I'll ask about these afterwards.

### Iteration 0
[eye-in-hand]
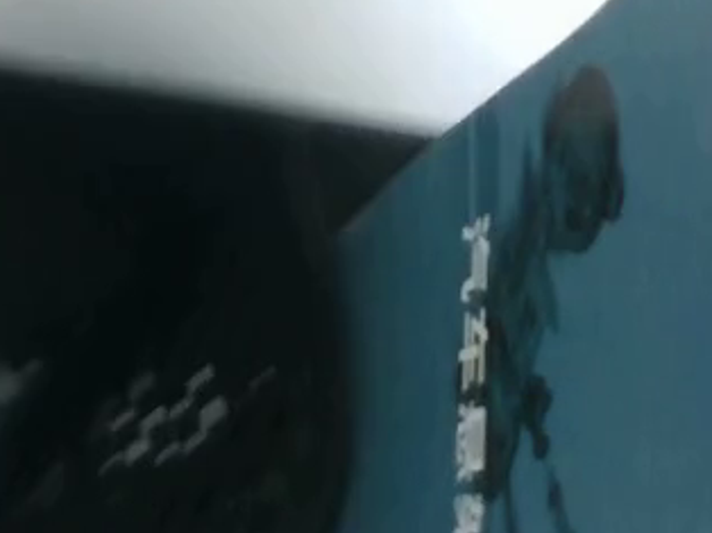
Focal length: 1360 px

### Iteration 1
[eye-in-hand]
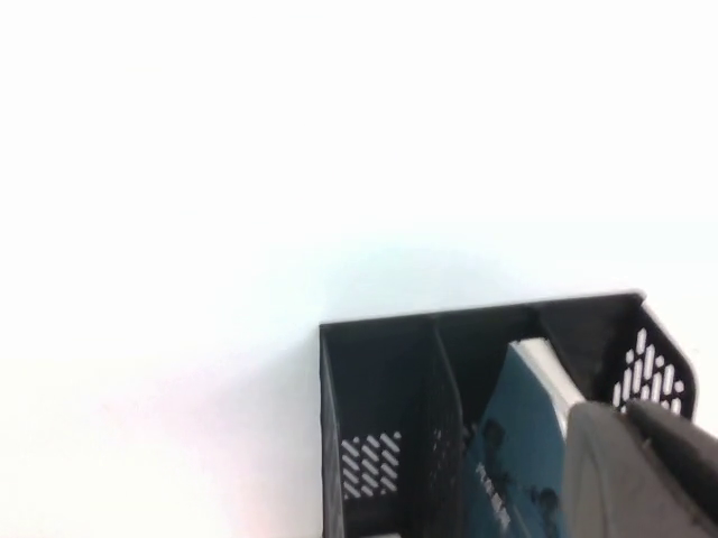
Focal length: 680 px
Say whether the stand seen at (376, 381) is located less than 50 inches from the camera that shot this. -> Yes.
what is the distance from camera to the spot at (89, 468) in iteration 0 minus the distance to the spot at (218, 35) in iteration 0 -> Roughly 3.9 inches.
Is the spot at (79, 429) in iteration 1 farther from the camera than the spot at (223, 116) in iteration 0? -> Yes.
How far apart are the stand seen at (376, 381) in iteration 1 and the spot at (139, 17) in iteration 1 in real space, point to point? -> Roughly 12.5 inches.
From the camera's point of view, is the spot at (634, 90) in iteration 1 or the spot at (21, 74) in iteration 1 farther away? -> The spot at (634, 90) in iteration 1.
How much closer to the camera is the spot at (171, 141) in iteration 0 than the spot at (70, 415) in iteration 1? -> 7.7 inches.
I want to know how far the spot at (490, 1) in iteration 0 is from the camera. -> Roughly 12.6 inches.
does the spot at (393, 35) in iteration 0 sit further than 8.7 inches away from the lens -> Yes.
